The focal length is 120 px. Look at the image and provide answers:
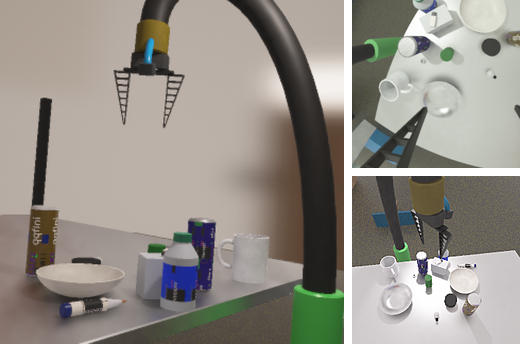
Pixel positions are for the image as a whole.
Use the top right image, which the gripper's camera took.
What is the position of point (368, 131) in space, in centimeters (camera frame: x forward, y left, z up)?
(152.5, 103.6, -70.0)

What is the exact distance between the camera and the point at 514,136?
47.8cm

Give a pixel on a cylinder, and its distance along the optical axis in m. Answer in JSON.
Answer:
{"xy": [447, 54], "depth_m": 0.321}

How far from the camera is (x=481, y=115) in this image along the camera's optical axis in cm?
45.7

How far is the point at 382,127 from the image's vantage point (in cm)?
162.4

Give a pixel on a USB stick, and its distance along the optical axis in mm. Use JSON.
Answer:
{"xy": [433, 19], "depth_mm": 285}

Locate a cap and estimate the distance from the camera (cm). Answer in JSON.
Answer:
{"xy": [491, 46], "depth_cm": 32.4}

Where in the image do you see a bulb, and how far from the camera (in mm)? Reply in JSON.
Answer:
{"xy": [491, 74], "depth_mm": 364}

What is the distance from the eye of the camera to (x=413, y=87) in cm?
41.1

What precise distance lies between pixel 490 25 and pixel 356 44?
1499mm

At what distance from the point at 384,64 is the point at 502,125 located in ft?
3.967

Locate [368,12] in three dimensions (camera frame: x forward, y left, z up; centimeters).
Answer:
(103.9, 80.3, 75.1)

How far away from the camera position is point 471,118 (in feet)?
1.544

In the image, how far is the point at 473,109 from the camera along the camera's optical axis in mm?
452

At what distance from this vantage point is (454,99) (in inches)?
17.35

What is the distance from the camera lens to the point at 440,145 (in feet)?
1.860

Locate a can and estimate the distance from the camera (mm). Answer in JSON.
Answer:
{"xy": [413, 45], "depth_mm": 267}

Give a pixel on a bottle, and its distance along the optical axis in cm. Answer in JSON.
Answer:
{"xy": [424, 1], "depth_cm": 25.3}
